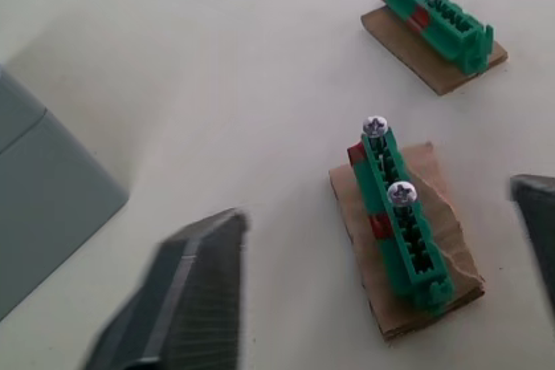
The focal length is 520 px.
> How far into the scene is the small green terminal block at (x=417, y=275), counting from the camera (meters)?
0.116 m
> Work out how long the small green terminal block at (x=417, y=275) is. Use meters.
0.049 m
